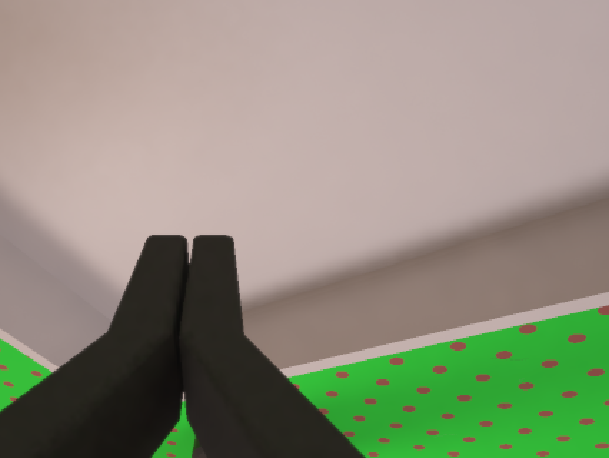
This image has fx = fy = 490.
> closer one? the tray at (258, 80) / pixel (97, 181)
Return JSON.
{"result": "tray at (258, 80)"}
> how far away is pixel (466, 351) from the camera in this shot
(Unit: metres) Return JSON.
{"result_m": 0.268}
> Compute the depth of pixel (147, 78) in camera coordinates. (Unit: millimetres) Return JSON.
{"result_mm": 159}
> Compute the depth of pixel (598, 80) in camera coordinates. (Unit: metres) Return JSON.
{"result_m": 0.157}
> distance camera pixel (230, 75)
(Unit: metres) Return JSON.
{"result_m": 0.158}
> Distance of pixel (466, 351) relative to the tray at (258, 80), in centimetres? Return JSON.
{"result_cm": 18.3}
